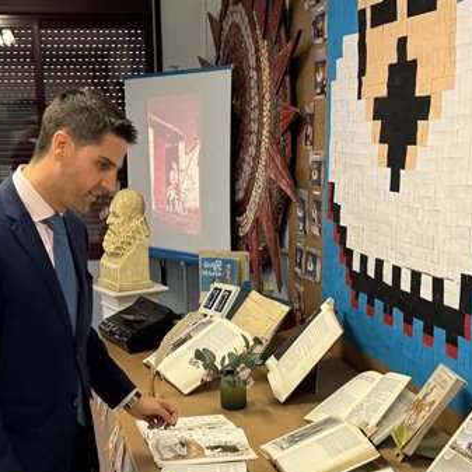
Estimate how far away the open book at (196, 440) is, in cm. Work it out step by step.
Opposite edges: (135, 422), (257, 458)
Real span: about 32.9 cm
Span in the image = sqrt((257 - 135)^2 + (458 - 422)^2) = 127 px
Focal length: about 750 px
Depth = focal length * real span / span in the image = 750 * 32.9 / 127 = 194.3 cm
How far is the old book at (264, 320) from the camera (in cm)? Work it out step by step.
Opposite edges: (291, 306), (263, 351)
Real span: about 18.2 cm
Span in the image = sqrt((291 - 263)^2 + (351 - 306)^2) = 53 px
Depth = focal length * real span / span in the image = 750 * 18.2 / 53 = 257.5 cm
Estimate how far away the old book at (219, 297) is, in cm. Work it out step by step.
Opposite edges: (227, 283), (211, 316)
Real span: about 13.9 cm
Span in the image = sqrt((227 - 211)^2 + (316 - 283)^2) = 37 px
Depth = focal length * real span / span in the image = 750 * 13.9 / 37 = 281.8 cm
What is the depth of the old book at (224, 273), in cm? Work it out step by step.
Opposite edges: (198, 272), (250, 272)
Real span: about 20.9 cm
Span in the image = 250 - 198 = 52 px
Depth = focal length * real span / span in the image = 750 * 20.9 / 52 = 301.4 cm
